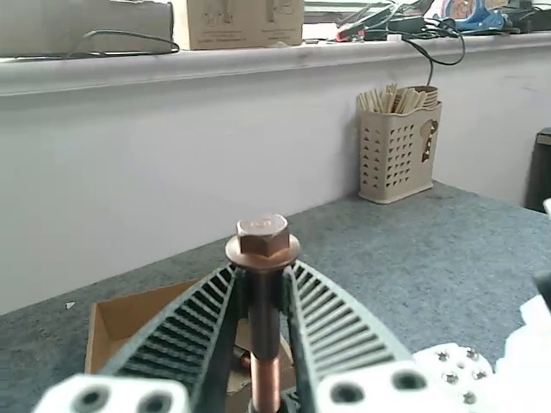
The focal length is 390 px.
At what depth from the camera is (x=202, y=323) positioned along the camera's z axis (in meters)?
0.097

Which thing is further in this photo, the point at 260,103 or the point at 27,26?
the point at 260,103

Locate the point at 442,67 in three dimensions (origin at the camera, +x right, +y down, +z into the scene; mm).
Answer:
(298, -247, 697)

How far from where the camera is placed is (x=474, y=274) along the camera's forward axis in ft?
1.564

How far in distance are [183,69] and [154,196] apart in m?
0.162

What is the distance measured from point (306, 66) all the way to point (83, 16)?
0.946 feet

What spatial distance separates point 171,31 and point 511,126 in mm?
807

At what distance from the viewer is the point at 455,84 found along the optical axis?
28.94 inches

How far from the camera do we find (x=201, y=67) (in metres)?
0.462

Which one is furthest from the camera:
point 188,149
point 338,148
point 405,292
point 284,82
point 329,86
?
point 338,148

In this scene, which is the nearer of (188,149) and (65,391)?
(65,391)

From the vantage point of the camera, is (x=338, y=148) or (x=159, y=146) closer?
(x=159, y=146)

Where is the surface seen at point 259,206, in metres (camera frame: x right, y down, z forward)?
(-0.024, 0.001, 0.603)

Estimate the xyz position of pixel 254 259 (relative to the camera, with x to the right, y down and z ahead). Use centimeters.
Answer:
(-0.6, 1.5, 11.0)

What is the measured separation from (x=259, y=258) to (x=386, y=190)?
56.7cm

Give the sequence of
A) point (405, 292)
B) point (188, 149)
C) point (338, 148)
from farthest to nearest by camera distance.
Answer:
1. point (338, 148)
2. point (188, 149)
3. point (405, 292)

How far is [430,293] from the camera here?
444 mm

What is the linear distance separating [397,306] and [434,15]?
597 millimetres

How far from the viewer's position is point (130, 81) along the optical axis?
422mm

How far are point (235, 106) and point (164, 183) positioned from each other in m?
0.140

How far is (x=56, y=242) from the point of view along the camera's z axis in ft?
1.485

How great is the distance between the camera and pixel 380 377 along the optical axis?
7.3 centimetres

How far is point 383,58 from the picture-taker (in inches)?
24.39
